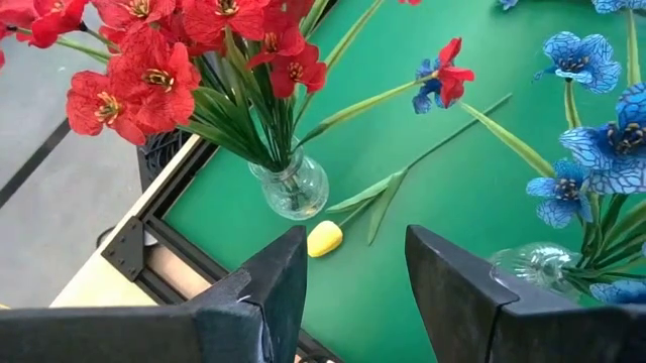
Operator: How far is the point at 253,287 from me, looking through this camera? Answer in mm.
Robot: Close to 65mm.
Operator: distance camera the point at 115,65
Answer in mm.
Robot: 124mm.
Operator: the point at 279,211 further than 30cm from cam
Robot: yes
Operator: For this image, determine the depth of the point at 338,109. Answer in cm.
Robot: I'd estimate 45.2cm.
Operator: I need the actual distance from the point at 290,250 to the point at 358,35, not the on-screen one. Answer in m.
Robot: I'd say 0.477m.
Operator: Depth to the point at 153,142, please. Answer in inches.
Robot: I'd say 28.9in.
